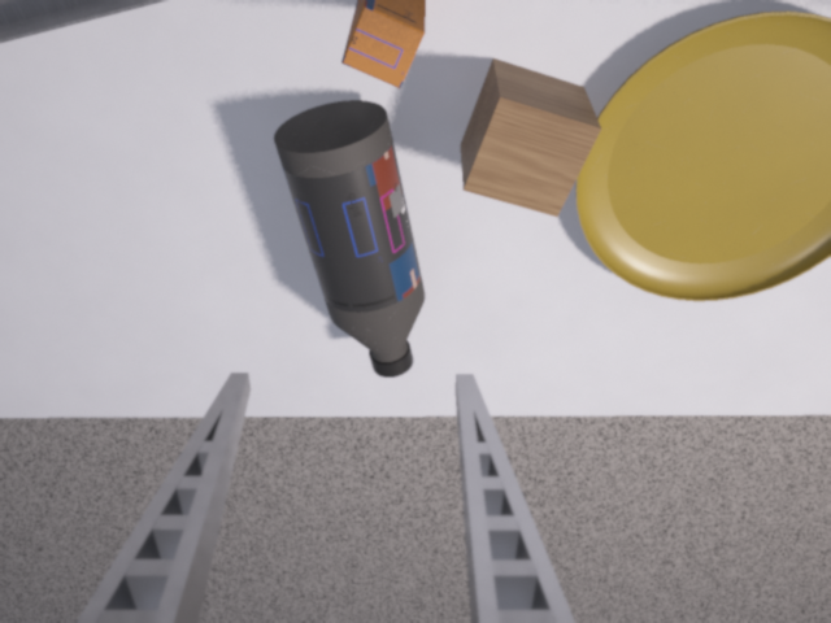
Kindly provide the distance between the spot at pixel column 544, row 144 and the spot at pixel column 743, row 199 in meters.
0.16

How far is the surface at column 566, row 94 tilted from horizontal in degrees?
90

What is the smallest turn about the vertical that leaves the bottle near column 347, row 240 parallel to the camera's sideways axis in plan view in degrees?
80

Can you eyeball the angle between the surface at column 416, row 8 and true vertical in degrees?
0

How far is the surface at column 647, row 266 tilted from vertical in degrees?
70

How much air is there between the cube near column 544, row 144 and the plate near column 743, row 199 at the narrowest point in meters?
0.01

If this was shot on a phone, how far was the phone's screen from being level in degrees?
39

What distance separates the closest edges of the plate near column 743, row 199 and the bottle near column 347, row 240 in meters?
0.10

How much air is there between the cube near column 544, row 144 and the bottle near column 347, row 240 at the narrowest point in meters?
0.04

